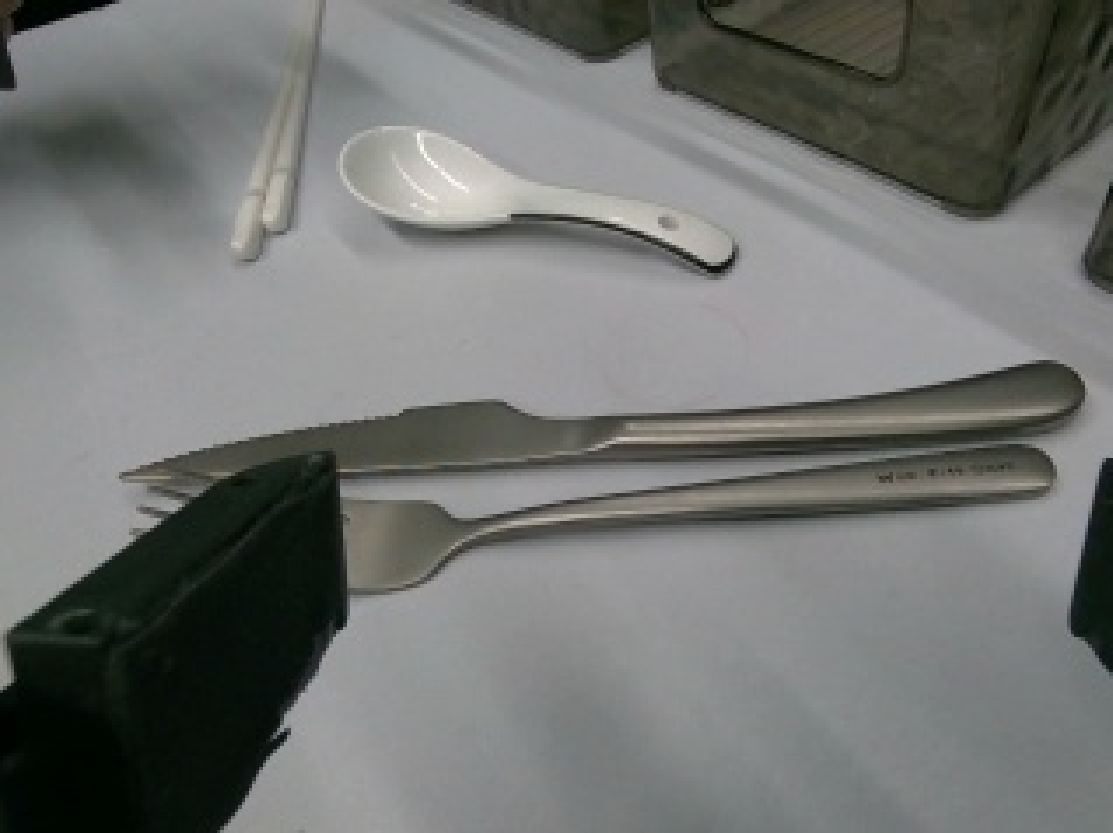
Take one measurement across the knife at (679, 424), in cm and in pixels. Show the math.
Real size: about 22.9 cm
Endpoints: (151, 462), (1083, 395)
Size in pixels = sqrt((1083 - 151)^2 + (462 - 395)^2) = 934 px
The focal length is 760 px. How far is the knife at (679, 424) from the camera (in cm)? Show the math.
Distance = focal length * real size / size in pixels = 760 * 22.9 / 934 = 18.6 cm
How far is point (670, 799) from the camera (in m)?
0.131
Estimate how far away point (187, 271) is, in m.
0.258
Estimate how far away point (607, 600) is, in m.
0.157
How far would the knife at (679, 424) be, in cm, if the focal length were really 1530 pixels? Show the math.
Distance = focal length * real size / size in pixels = 1530 * 22.9 / 934 = 37.5 cm
